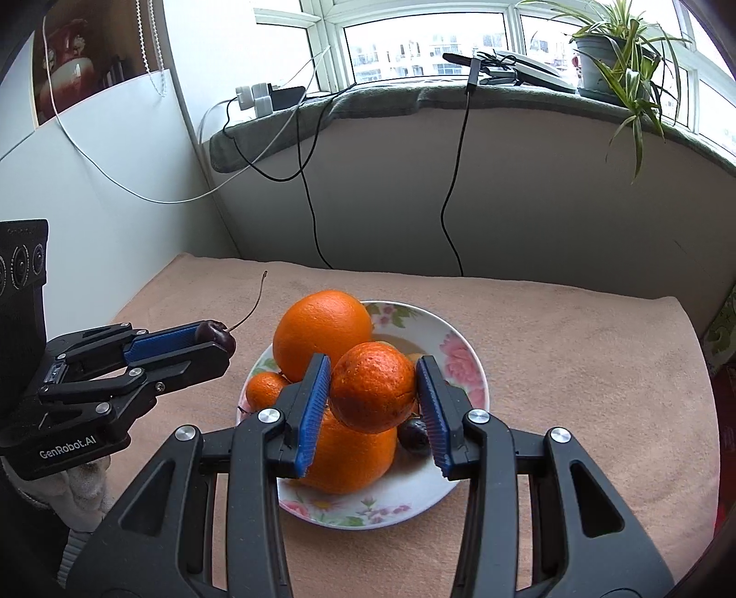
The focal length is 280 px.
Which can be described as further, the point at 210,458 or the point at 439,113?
the point at 439,113

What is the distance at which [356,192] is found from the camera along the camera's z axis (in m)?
0.41

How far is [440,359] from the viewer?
0.20m

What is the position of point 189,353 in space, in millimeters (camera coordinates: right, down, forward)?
(-86, 30, 112)

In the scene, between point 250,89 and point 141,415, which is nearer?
point 141,415

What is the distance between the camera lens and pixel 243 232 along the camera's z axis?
1.887 ft

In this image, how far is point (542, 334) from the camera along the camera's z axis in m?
0.22

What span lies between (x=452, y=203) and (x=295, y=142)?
25.6 centimetres

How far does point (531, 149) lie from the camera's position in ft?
0.94

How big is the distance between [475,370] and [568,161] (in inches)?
11.97

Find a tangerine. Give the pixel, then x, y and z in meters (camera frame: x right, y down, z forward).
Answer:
(373, 388), at (0.001, 0.037, 0.103)

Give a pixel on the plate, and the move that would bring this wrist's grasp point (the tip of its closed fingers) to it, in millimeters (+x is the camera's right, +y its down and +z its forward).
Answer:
(465, 368), offset (64, 17, 54)

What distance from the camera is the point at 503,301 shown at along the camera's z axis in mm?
257

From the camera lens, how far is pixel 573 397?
0.17m

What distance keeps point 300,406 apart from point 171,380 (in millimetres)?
70

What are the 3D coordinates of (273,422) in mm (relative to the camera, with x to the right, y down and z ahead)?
(-29, 39, 73)

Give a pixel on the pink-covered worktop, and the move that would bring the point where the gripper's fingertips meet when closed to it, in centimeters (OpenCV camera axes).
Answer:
(575, 368), offset (17.0, 2.8, 5.4)

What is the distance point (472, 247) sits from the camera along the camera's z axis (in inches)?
15.91

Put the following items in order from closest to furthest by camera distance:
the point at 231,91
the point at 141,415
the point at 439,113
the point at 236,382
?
the point at 141,415
the point at 236,382
the point at 439,113
the point at 231,91

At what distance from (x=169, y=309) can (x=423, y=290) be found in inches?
14.31
